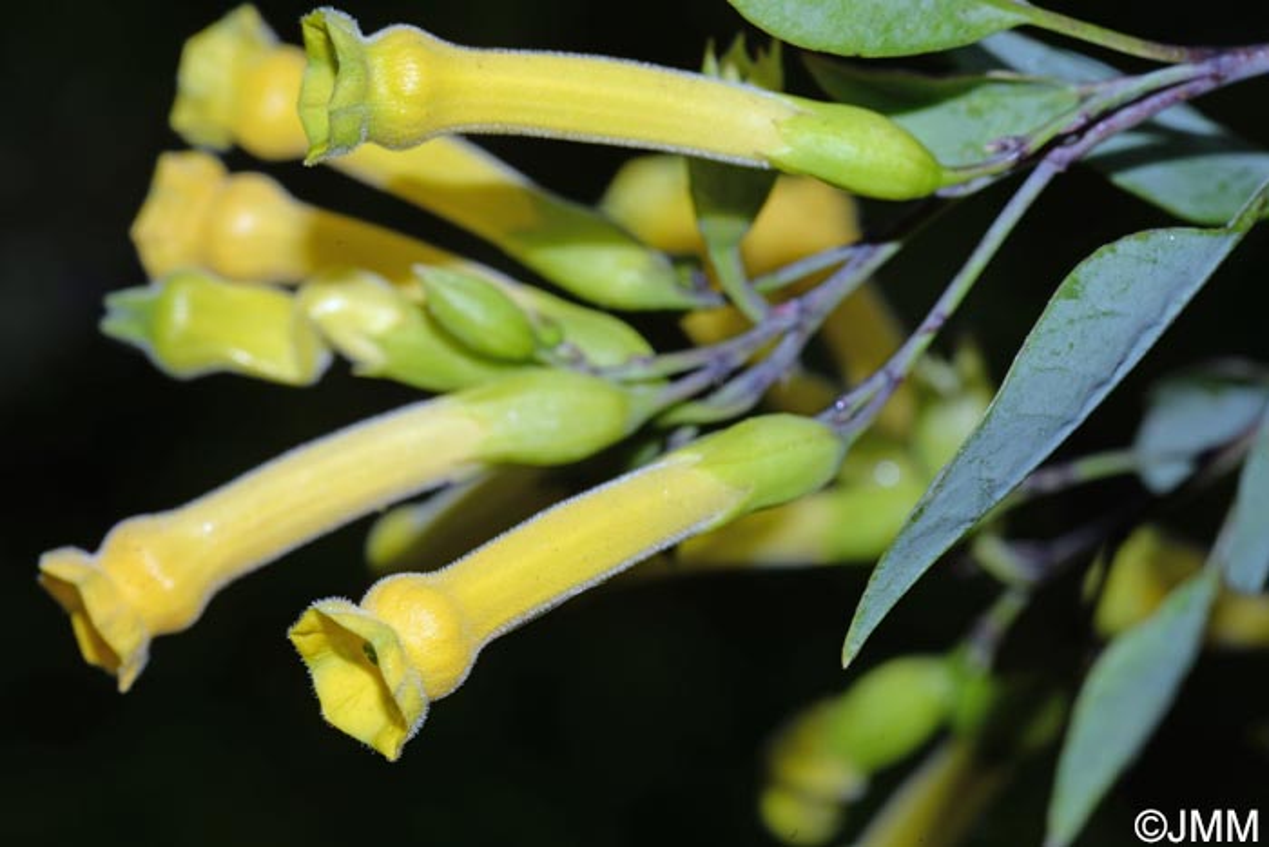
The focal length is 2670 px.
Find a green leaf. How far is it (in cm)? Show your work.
Position in the image: (949, 104)
Endpoints: (818, 82), (1068, 111)
Size in pixels = sqrt((1068 - 818)**2 + (111 - 82)**2) = 252 px
True size ~ 1.5 cm
Distance = focal length * true size / size in pixels = 2670 * 1.5 / 252 = 15.9 cm
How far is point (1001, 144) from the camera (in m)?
0.157
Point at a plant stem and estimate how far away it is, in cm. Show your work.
Position in the image: (943, 309)
Endpoints: (842, 432), (1052, 164)
Size in pixels = sqrt((1052 - 842)**2 + (432 - 164)**2) = 340 px
True size ~ 2.0 cm
Distance = focal length * true size / size in pixels = 2670 * 2.0 / 340 = 15.7 cm
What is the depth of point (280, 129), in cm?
17.5
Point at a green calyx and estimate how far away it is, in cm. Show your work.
Position in the image: (856, 151)
Endpoints: (780, 127), (952, 180)
Size in pixels = sqrt((952 - 780)**2 + (180 - 127)**2) = 180 px
True size ~ 1.0 cm
Distance = focal length * true size / size in pixels = 2670 * 1.0 / 180 = 14.8 cm
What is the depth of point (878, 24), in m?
0.148
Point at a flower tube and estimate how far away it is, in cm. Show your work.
Position in the image: (588, 107)
Endpoints: (305, 75), (952, 178)
Size in pixels = sqrt((952 - 305)**2 + (178 - 75)**2) = 655 px
True size ~ 3.7 cm
Distance = focal length * true size / size in pixels = 2670 * 3.7 / 655 = 15.1 cm
